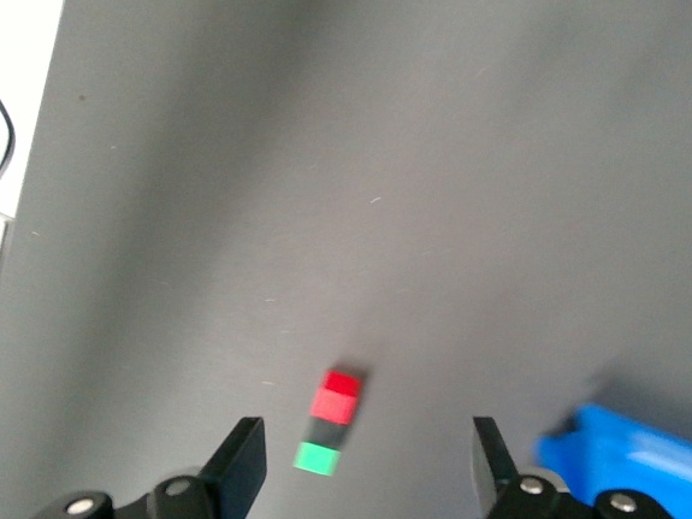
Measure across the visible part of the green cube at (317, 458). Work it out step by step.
Real size ≈ 4.2 cm
Endpoints: (297, 453), (336, 464)
Size in pixels = √((336 - 297)² + (464 - 453)²) = 41 px
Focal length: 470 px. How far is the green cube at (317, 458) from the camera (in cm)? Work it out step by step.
Depth = focal length · real size / size in pixels = 470 · 4.2 / 41 = 48.1 cm
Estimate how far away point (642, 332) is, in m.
0.46
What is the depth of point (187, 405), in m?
0.51
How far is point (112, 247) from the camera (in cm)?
45.3
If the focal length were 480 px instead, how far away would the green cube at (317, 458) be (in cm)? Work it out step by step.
Depth = focal length · real size / size in pixels = 480 · 4.2 / 41 = 49.2 cm
